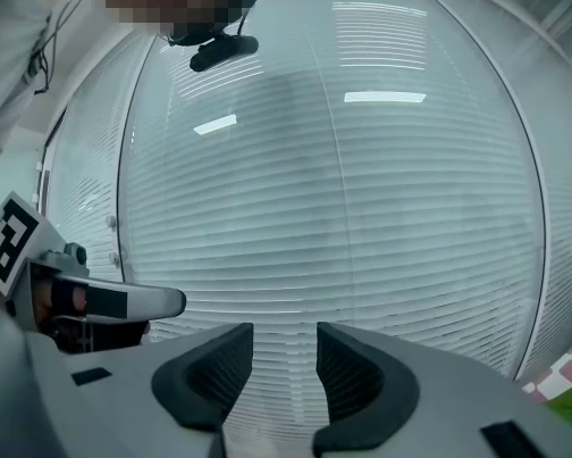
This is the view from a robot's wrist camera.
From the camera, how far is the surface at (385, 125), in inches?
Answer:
10
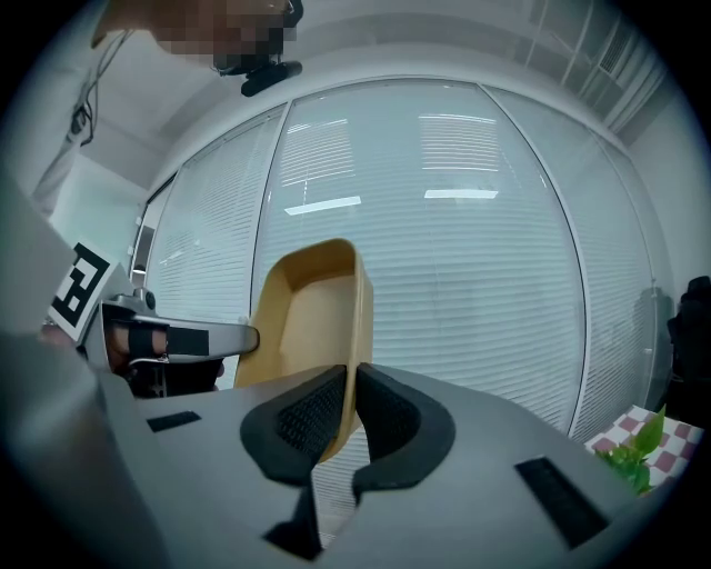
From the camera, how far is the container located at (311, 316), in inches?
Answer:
6
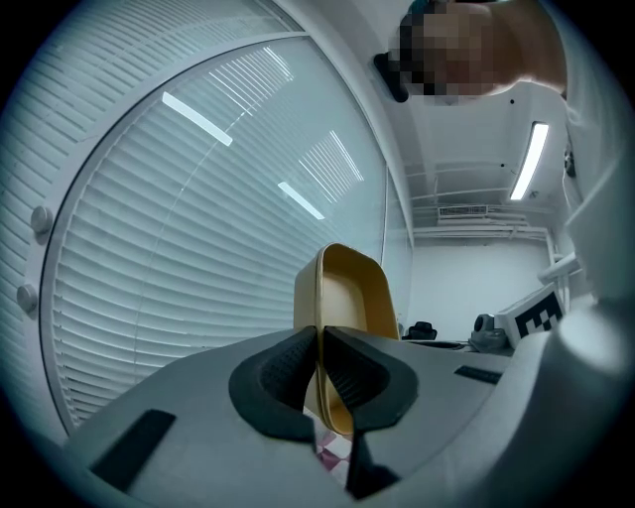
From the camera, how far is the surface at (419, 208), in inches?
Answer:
99
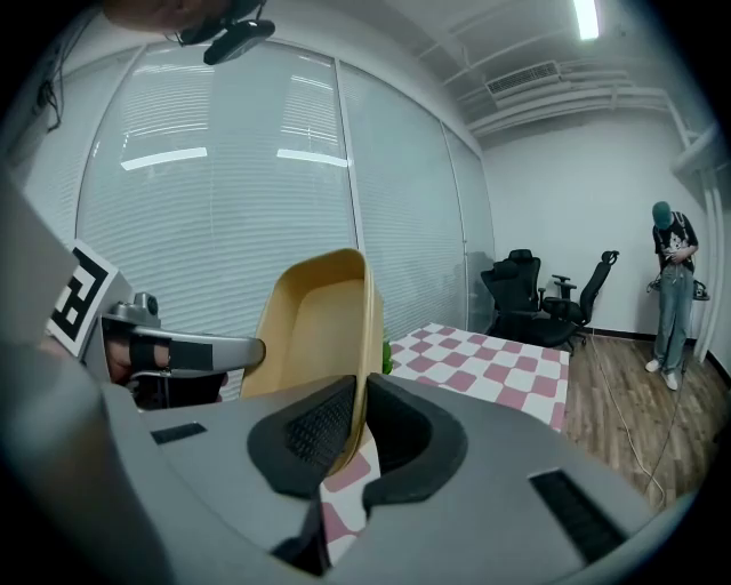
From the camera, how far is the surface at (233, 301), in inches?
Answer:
19
